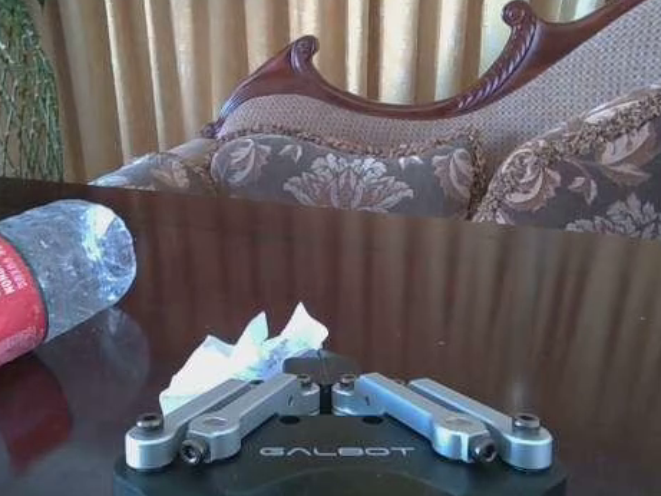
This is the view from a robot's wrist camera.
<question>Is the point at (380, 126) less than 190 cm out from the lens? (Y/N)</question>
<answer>Y</answer>
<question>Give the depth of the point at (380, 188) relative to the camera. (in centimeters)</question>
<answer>137.9 cm</answer>
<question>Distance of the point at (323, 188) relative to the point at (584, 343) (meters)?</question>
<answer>1.155 m</answer>
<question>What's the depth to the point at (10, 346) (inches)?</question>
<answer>9.2 in</answer>
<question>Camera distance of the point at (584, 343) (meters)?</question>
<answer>0.273 m</answer>
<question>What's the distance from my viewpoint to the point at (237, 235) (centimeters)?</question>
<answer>40.2 cm</answer>
